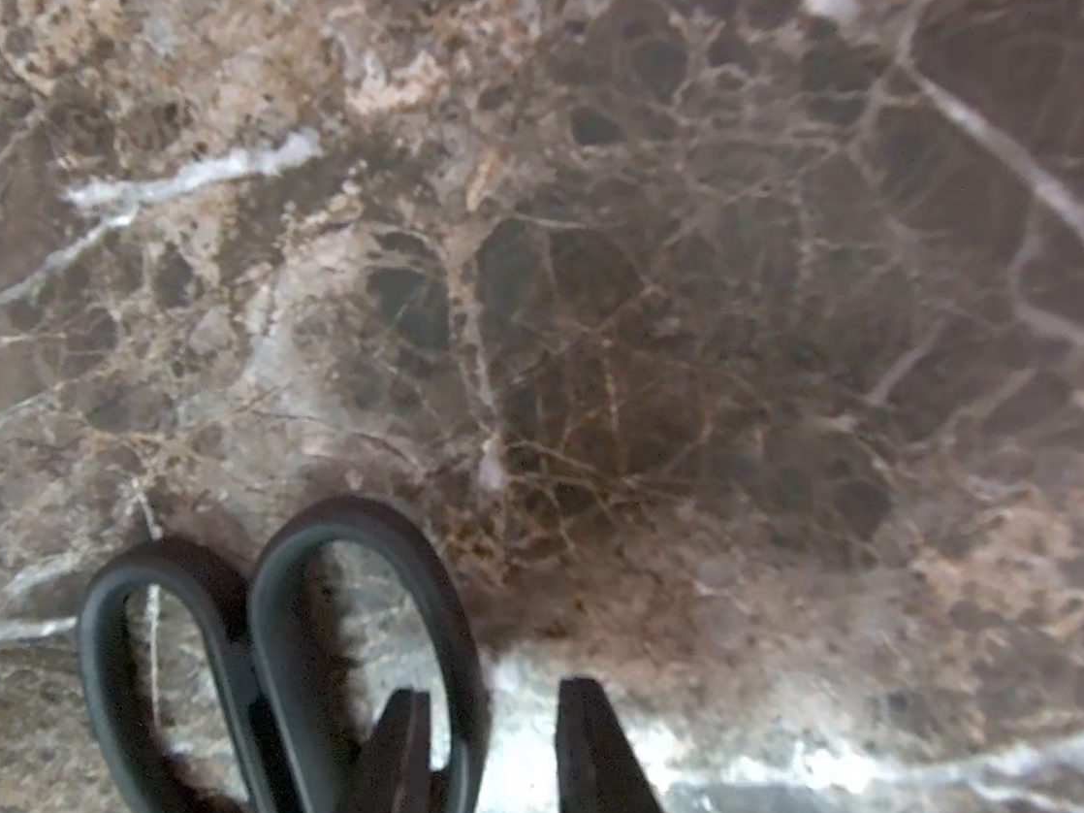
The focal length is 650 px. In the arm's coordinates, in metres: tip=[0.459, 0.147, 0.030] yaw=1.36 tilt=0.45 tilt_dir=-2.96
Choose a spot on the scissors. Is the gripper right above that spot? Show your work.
Scissors: at (297, 759)
Where the gripper would land: (497, 678)
Gap right in the image ≈ -0.034 m
Gap up in the image ≈ -0.015 m
Image right, in the arm's axes = (cos(yaw), sin(yaw)) = (cos(1.36), sin(1.36)) = (0.209, 0.978)
Image up, in the arm's axes = (-sin(yaw), cos(yaw)) = (-0.978, 0.209)
Move = gap right × image right + gap up × image up = -0.034 × (0.209, 0.978) + (-0.015) × (-0.978, 0.209) = (0.008, -0.036) m
New position = tip + move = (0.459, 0.147) + (0.008, -0.036) = (0.467, 0.111) m
Distance to move = √(0.008² + (-0.036)²) = 0.037 m
Lined up (within 0.02 m)? 0.037 ≥ 0.02, so no
